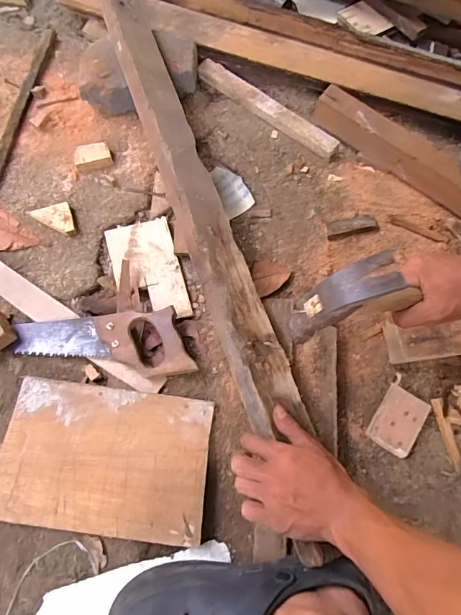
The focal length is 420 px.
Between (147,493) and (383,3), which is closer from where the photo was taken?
(147,493)

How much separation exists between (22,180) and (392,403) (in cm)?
68.0

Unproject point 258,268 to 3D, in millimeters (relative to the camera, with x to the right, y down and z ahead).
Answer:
(46, -65, 661)

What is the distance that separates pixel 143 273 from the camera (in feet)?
2.179

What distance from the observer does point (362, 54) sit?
2.359 feet

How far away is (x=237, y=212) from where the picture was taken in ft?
2.316

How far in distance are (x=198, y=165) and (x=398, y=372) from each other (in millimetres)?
418

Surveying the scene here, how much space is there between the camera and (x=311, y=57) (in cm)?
73.5

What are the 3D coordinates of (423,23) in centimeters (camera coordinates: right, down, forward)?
(38.2, -56.3, 75.9)

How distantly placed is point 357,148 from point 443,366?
38.3cm

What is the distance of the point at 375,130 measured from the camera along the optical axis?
63.9 centimetres

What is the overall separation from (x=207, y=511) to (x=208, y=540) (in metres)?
0.032

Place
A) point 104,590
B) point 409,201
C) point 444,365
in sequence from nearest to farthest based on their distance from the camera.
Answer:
point 104,590, point 444,365, point 409,201

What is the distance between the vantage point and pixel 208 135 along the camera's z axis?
73.6cm

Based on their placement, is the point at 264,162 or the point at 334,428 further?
the point at 264,162

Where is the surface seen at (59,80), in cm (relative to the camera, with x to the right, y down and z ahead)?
(-31.9, -42.8, 76.8)

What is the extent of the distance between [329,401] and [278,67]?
1.959ft

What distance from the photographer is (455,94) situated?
69.7 cm

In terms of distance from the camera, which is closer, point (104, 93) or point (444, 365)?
point (444, 365)

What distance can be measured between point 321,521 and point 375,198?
0.498m

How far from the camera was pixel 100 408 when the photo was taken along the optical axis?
0.590 meters

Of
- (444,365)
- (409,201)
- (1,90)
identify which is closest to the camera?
(444,365)

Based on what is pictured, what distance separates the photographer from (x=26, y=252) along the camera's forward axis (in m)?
0.670
